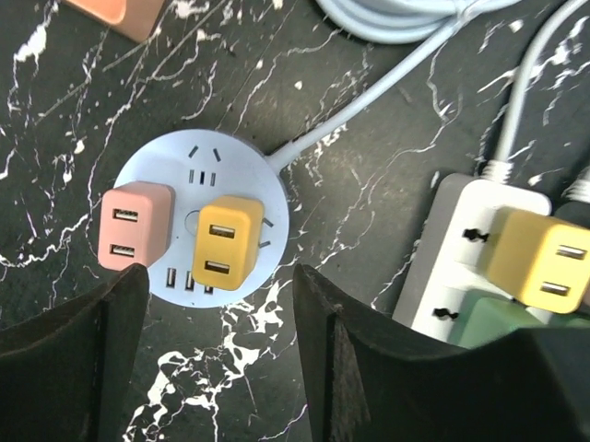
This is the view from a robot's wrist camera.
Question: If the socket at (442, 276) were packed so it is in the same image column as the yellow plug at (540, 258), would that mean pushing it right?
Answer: yes

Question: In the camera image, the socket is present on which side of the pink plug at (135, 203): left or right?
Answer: right

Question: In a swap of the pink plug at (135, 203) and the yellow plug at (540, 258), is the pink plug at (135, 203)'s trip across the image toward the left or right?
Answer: right

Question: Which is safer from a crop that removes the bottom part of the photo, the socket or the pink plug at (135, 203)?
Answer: the pink plug

